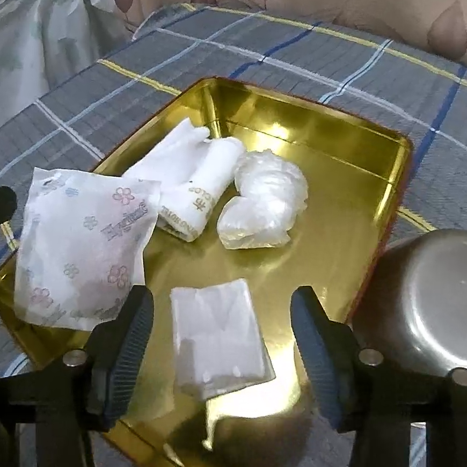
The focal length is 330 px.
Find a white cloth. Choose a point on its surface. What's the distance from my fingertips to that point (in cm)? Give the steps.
Where the fingertips would meet: at (224, 299), depth: about 12.9 cm
White cloth: at (195, 167), depth: about 22.1 cm
Forward = object depth - fingertip depth = 22.1 - 12.9 = 9.2 cm
Right of the fingertips: about -1.9 cm
Down from the fingertips: about -6.4 cm
Distance = sqrt(forward^2 + right^2 + down^2) = sqrt(9.2^2 + (-1.9)^2 + (-6.4)^2) = 11.4 cm
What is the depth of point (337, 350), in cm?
8.0
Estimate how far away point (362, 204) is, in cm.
21.7
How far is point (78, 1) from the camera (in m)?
0.648
